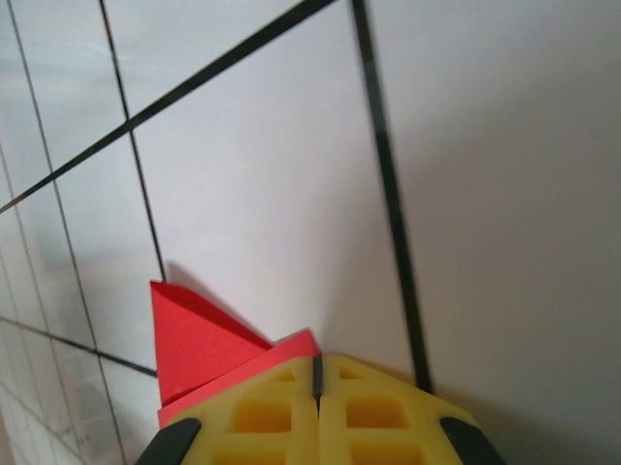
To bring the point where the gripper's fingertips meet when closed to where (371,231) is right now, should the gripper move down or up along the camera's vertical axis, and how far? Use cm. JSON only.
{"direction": "up", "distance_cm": 3.6}

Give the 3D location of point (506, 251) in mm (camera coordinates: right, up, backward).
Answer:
(32, -2, -62)

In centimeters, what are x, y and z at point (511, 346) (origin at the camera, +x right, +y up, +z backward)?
(3.4, -1.9, -6.5)

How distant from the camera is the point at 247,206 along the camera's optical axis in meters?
0.103

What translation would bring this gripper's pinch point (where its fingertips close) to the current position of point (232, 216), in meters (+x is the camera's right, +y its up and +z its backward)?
(-0.024, 0.040, -0.015)

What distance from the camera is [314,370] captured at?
0.081 meters

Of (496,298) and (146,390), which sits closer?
(496,298)

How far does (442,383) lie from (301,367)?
2.9cm

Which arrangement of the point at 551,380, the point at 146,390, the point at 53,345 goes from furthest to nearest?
the point at 53,345, the point at 146,390, the point at 551,380

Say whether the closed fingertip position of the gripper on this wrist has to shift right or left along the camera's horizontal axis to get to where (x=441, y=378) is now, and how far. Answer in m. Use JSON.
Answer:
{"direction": "right", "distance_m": 0.024}

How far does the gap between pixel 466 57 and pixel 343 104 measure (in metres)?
0.024

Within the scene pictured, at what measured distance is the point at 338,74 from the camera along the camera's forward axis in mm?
76

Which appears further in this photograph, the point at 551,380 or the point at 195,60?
the point at 195,60

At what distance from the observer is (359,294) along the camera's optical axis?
0.084 meters

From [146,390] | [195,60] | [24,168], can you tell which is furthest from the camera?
[24,168]

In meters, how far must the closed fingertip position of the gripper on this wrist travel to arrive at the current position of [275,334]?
0.019

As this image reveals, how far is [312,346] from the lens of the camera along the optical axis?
0.314 feet

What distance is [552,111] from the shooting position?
5.5 cm

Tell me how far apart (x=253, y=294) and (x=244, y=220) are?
2.1 centimetres

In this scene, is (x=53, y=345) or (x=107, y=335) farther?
(x=53, y=345)

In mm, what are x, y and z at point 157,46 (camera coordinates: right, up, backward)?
(-46, 58, -116)

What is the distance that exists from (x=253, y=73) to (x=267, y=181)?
2.6cm

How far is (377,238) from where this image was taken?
0.256ft

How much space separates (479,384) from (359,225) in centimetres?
3.8

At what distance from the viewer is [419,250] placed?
2.86 inches

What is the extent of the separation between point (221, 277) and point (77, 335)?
0.557ft

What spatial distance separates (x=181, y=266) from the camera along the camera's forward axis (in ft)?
0.433
